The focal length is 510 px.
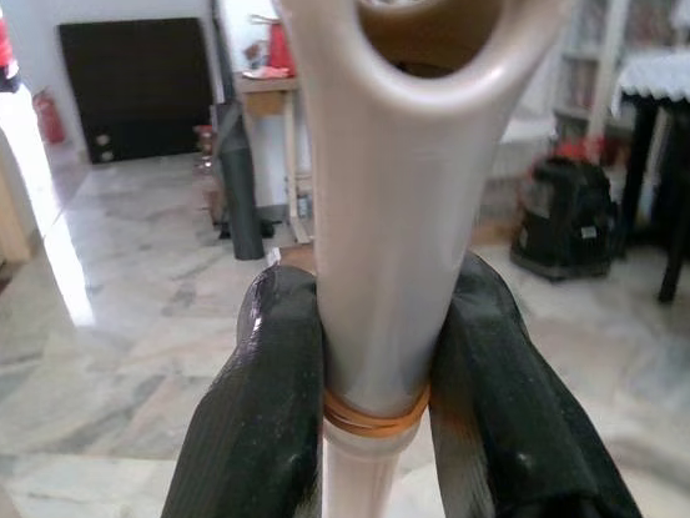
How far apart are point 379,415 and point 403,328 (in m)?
0.023

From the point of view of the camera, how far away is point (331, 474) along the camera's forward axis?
4.39 inches

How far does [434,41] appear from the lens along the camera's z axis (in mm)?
68

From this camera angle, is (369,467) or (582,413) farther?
(369,467)

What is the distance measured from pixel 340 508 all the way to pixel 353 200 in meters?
0.092

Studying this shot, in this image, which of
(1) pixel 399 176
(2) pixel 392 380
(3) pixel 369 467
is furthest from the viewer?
(3) pixel 369 467

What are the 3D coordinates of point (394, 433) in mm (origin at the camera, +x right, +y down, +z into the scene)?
(9, 33, 95)

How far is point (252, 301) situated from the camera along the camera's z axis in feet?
0.290

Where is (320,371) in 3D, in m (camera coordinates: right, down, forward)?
(-0.003, 0.016, 0.071)

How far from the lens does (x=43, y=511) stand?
103.5 cm

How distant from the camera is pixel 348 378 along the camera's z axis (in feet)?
0.277

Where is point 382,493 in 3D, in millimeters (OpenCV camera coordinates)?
(9, 57, 123)

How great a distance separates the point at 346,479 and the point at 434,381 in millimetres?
39

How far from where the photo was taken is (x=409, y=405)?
0.091 metres

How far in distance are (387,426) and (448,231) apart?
44 millimetres

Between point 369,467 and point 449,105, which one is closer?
point 449,105

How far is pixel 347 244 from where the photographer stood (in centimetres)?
6.7

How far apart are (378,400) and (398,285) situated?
2.8 cm

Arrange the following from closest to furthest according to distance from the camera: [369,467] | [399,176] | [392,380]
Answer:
[399,176] → [392,380] → [369,467]

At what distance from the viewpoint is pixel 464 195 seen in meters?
0.064

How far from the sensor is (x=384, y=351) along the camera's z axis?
0.078 metres

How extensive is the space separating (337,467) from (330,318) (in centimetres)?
4.5
